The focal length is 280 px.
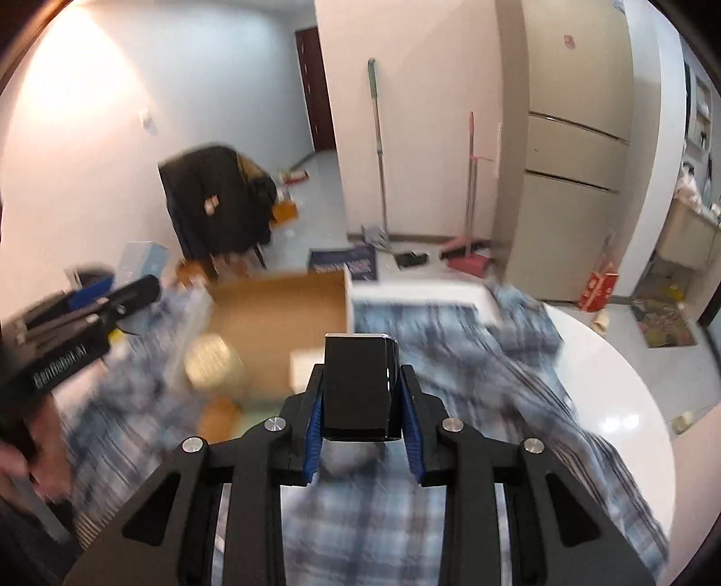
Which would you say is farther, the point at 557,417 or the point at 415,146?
the point at 415,146

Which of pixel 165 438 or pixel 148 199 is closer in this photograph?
pixel 165 438

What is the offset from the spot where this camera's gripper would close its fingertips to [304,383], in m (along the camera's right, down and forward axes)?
(-0.061, 0.055, 0.164)

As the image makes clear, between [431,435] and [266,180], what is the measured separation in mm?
1471

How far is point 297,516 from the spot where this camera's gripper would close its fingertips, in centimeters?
19.7

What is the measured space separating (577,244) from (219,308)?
55.37 inches

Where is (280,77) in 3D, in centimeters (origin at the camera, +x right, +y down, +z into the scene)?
(-101.1, -288.7, 260.5)

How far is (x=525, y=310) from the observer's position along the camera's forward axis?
0.331 m

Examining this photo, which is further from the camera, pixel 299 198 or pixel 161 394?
pixel 299 198

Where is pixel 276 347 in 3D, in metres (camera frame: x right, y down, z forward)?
(-0.111, 0.062, 0.355)

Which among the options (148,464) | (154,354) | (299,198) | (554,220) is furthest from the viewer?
(299,198)

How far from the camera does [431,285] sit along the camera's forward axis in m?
0.421

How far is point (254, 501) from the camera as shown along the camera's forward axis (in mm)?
48

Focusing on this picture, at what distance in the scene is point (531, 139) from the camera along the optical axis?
2.525 ft

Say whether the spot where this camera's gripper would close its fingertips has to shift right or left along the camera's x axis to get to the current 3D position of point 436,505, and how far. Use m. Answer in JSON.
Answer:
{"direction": "right", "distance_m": 0.072}

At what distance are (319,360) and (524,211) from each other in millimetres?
1103

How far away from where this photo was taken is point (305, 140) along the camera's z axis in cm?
359.4

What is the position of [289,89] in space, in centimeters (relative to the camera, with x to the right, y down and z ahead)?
(-95.0, -288.5, 287.3)

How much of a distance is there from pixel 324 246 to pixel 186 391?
1.678 meters

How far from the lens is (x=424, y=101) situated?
1139 millimetres

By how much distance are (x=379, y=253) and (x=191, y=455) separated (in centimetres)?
171.8

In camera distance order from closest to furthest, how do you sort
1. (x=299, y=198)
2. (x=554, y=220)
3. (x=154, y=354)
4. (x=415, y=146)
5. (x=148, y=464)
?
(x=148, y=464) < (x=154, y=354) < (x=554, y=220) < (x=415, y=146) < (x=299, y=198)

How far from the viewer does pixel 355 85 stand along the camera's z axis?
115.1 cm

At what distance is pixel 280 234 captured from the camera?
2.091m

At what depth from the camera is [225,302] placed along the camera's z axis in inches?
16.37

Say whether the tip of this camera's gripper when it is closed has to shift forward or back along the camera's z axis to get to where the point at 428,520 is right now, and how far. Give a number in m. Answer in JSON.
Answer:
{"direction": "forward", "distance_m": 0.062}

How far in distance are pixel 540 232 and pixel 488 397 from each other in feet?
3.607
